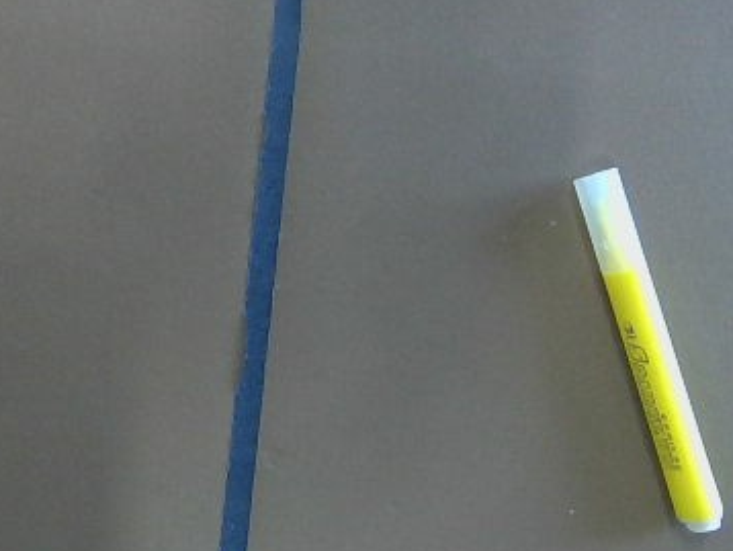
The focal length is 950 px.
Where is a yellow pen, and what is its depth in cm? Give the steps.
Location: (641, 324)
Opposite edges: (595, 175), (705, 531)
Apparent span = √((705 - 595)² + (531 - 175)²) = 373 px
Actual span ≈ 13.0 cm
Distance from the camera = focal length × actual span / apparent span = 950 × 13.0 / 373 = 33.1 cm
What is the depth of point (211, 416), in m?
0.342
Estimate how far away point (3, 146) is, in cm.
34.1
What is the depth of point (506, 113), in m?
0.338
